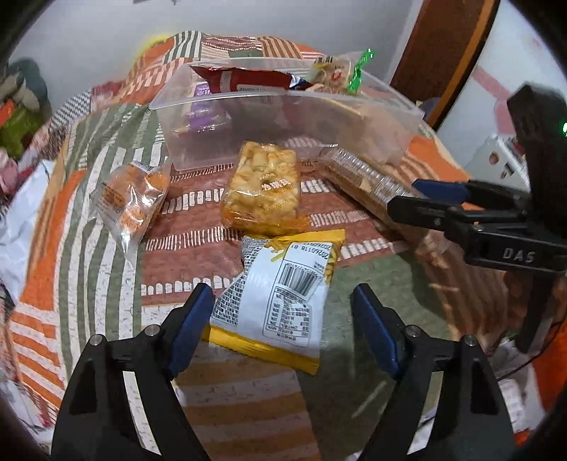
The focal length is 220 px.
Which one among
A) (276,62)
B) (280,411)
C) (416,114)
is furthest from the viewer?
(276,62)

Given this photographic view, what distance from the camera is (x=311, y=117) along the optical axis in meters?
0.168

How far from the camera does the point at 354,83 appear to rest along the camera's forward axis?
0.188 metres

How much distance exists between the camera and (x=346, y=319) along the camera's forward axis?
0.376 feet

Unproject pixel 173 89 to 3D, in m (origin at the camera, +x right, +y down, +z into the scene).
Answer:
(-0.108, -0.135, 0.159)

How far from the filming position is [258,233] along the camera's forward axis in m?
0.143

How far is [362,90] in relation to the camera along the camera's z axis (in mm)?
253

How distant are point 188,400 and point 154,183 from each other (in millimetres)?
143

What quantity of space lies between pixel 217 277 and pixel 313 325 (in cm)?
6.5

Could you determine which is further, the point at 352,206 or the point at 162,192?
the point at 352,206

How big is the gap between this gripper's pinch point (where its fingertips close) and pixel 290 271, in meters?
0.025

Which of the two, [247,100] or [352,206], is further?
[352,206]

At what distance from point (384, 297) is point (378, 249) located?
0.036m

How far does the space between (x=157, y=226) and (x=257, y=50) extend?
25.28 inches

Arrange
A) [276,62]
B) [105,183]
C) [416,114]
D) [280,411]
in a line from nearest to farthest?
[280,411]
[105,183]
[416,114]
[276,62]

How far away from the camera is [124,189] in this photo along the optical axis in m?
0.128

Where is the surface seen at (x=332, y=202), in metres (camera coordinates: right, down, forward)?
(0.039, -0.021, 0.172)

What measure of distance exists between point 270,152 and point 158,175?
3.48 inches

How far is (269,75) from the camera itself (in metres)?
0.137

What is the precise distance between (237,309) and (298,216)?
6.8cm

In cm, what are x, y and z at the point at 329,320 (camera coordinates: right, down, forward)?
(2.5, 5.2, 11.4)

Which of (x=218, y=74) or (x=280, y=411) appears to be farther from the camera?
(x=218, y=74)

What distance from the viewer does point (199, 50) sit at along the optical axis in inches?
15.55

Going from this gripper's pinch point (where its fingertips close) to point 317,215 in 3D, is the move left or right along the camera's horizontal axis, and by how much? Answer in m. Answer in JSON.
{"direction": "right", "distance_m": 0.025}

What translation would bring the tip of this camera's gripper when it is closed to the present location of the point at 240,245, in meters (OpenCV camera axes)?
(-0.029, -0.024, 0.012)

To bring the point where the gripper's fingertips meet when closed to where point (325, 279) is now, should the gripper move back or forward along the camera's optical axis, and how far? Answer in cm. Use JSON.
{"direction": "back", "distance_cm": 2.0}

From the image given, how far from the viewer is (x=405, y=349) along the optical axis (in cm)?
6.1
